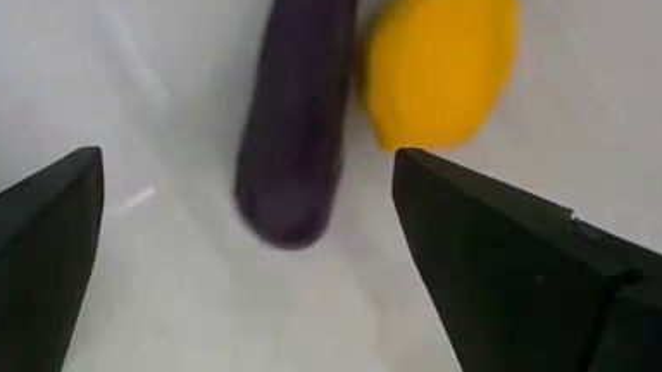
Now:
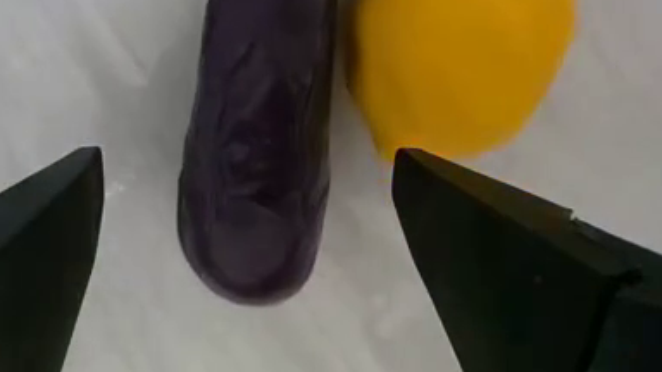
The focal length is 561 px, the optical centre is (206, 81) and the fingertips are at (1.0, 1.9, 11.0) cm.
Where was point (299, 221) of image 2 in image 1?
[320, 188]
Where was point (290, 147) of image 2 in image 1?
[315, 142]
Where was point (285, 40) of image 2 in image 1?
[315, 67]
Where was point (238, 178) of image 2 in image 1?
[277, 161]
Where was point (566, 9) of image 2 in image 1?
[512, 51]
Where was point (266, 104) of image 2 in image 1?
[300, 110]
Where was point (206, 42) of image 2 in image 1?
[260, 65]
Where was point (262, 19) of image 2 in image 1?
[300, 52]
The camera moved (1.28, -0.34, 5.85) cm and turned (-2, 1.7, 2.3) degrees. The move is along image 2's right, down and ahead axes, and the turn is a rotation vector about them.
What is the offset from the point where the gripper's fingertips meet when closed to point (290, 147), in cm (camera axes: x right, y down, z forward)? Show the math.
In image 1: (315, 142)
Lens distortion: small
With the camera's turn undone = (315, 142) rotated by (2, -1.7, -2.3) degrees = (299, 118)
Disparity in y = 118 - 147 = -29 px
Pixels from centre = 118 - 81 = 37 px
Depth = (focal length * move down - pixels from centre * move ahead) / disparity = (561 * (-0.34) - 37 * 5.85) / (-29) = (-190.74 - 216.45) / (-29) = -407.19 / (-29) = 14.0 cm
Right of the camera = (x - centre x) * depth / focal length = (290 - 206) * 14.0 / 561 = 2.1 cm
Down from the camera = (y - centre y) * depth / focal length = (147 - 81) * 14.0 / 561 = 1.6 cm
Offset = (right, down, depth) - fingertips = (2.1, 1.6, 14.0) - (1.0, 1.9, 11.0) = (1.1, -0.3, 3.0) cm
Would the fingertips close on that exact spot? no
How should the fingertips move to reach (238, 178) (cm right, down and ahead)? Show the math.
In image 1: (277, 161)
Lens distortion: small
With the camera's turn undone = (277, 161) rotated by (2, -1.7, -2.3) degrees = (263, 138)
Disparity in y = 138 - 178 = -40 px
Pixels from centre = 138 - 81 = 57 px
Depth = (focal length * move down - pixels from centre * move ahead) / disparity = (561 * (-0.34) - 57 * 5.85) / (-40) = (-190.74 - 333.45) / (-40) = -524.19 / (-40) = 13.1 cm
Right of the camera = (x - centre x) * depth / focal length = (238 - 206) * 13.1 / 561 = 0.7 cm
Down from the camera = (y - centre y) * depth / focal length = (178 - 81) * 13.1 / 561 = 2.3 cm
Offset = (right, down, depth) - fingertips = (0.7, 2.3, 13.1) - (1.0, 1.9, 11.0) = (-0.3, 0.4, 2.1) cm
Would the fingertips close on that exact spot? no
